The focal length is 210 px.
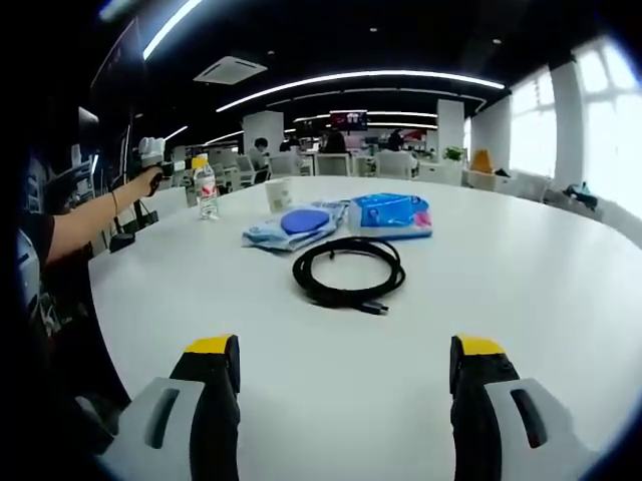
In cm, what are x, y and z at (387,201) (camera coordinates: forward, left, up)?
(35.0, -8.4, 7.2)

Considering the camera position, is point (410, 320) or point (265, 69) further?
point (265, 69)

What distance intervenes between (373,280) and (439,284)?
0.081 m

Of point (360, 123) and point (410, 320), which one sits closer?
point (410, 320)

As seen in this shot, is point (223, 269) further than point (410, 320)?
Yes

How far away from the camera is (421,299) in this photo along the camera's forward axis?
208 mm

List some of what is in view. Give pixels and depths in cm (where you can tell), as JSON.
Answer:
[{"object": "wipes pack", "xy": [299, 225], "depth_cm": 38.1}, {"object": "cable", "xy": [348, 271]}, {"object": "cup", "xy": [278, 193], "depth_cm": 45.9}, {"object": "blue bag", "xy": [391, 213], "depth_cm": 34.6}]

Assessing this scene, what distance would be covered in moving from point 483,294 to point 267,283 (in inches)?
10.18

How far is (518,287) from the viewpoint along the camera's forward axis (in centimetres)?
20.0

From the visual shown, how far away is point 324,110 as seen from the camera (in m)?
4.507

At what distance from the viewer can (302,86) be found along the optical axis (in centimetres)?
367.6

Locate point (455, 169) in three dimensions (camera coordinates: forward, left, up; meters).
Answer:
(2.727, -1.786, 1.132)

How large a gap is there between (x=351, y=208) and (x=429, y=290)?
228mm

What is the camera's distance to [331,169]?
281.5cm

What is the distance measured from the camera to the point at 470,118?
12.508 ft

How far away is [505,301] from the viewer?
183 millimetres

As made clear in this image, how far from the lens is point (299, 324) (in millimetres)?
184

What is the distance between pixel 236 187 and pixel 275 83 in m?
2.319
